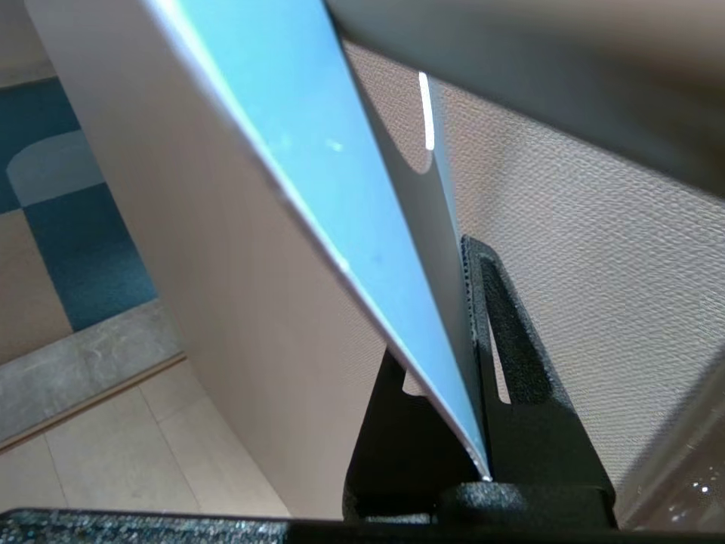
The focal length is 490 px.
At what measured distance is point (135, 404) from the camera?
1.18 m

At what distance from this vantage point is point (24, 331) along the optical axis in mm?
1360

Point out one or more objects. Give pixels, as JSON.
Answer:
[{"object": "sign", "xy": [348, 196]}]

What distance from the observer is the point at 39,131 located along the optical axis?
217.7cm

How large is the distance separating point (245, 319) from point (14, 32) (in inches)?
110.51

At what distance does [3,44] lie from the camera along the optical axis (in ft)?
8.15

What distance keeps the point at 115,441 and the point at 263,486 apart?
35.5 cm

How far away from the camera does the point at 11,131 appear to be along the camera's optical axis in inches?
86.32

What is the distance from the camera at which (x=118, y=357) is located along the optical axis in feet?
4.14

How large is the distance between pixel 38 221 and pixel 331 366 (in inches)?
69.04

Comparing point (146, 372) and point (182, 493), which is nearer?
point (182, 493)

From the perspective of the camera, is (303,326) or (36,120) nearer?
(303,326)

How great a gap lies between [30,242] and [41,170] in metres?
0.46

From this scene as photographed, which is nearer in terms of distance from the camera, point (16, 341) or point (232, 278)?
point (232, 278)

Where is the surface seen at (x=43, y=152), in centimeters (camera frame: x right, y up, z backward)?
(-126.1, 47.6, -206.0)

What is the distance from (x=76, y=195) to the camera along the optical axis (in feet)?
6.00

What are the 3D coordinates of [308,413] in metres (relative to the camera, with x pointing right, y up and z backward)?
(-0.047, -0.125, -0.437)

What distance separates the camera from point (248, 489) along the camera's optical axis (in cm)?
100.6
